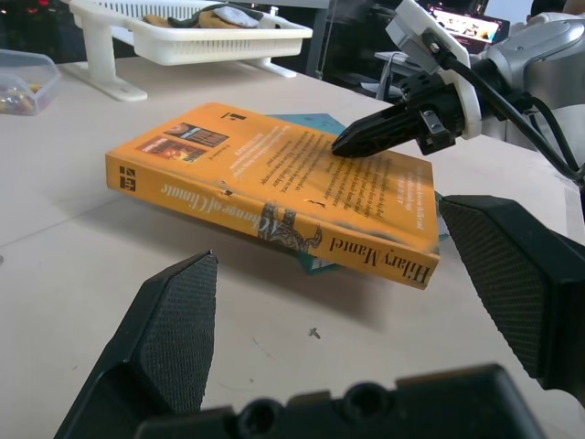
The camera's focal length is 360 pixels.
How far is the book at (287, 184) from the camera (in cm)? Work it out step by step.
True size: about 23.2 cm
Endpoints: (135, 139), (437, 229)
Size in the image = sqrt((437 - 135)^2 + (229 - 139)^2) = 315 px
Depth = focal length * true size / size in the image = 360 * 23.2 / 315 = 26.5 cm
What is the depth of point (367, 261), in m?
0.23
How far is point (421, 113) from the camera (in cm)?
27.5
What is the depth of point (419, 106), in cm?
27.4
